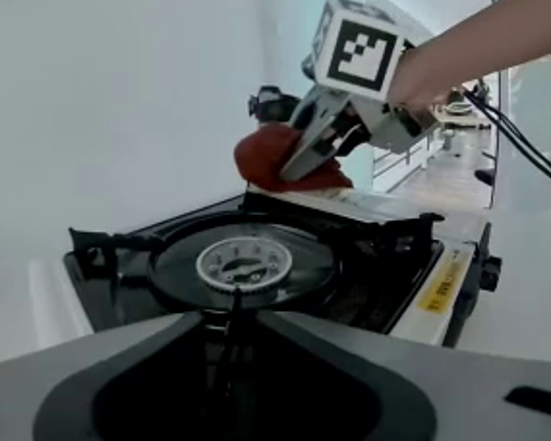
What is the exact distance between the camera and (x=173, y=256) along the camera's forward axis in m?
0.21

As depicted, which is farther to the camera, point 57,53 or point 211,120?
point 211,120

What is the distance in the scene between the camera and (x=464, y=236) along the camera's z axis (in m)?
0.21

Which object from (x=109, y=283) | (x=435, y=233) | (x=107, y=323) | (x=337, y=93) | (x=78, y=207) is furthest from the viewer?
(x=78, y=207)

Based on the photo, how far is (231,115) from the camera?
44.02 inches

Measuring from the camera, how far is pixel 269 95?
0.48 meters

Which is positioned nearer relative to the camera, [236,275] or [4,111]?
[236,275]

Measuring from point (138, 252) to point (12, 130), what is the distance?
738 mm

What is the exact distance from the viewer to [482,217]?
0.24 metres

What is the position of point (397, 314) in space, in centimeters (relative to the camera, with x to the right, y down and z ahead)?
(6.5, 5.1, 15.5)

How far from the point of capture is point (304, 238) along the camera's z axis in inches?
9.12

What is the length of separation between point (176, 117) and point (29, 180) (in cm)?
52.7

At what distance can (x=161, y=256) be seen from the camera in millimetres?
212

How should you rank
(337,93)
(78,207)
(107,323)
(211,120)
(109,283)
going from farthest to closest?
(211,120), (78,207), (337,93), (109,283), (107,323)

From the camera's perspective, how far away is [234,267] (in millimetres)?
212

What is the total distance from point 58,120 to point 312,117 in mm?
760

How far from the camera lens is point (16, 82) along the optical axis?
1.750 feet

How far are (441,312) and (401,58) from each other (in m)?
0.22

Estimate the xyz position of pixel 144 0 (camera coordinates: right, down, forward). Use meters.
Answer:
(-0.417, -0.714, 0.722)

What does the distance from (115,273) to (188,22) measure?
1.03 m

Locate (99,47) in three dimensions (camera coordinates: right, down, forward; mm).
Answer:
(-520, -509, 672)

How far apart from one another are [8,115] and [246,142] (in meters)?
0.73

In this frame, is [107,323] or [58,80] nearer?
[107,323]
